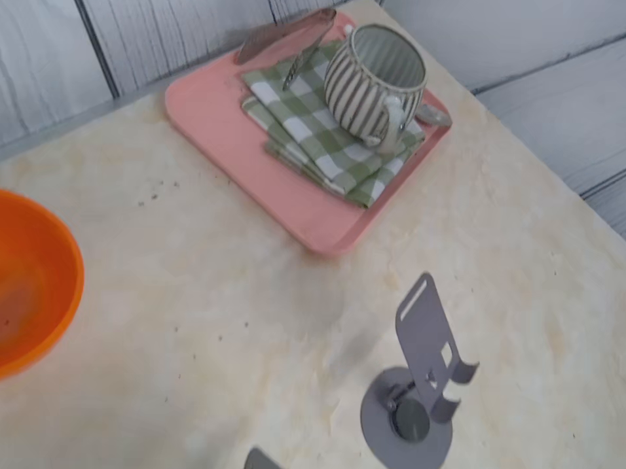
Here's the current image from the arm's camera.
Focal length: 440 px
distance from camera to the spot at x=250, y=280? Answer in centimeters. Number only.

35.7

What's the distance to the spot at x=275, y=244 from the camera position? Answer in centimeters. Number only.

38.2

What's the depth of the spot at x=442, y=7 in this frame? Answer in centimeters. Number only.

64.1

